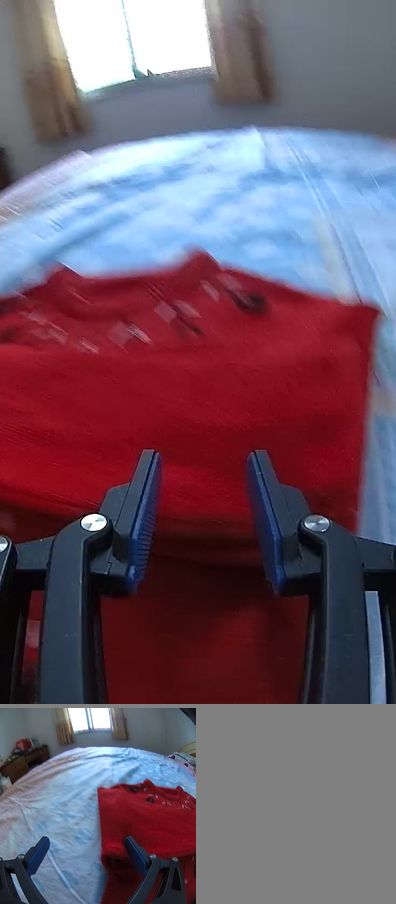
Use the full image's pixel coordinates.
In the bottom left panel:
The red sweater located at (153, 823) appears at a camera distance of 13 cm.
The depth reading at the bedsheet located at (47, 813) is 18 cm.
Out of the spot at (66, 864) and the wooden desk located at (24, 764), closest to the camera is the spot at (66, 864).
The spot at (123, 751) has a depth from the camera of 73 cm.
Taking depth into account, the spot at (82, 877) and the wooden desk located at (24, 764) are 185 cm apart.
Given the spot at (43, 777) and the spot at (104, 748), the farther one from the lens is the spot at (104, 748).
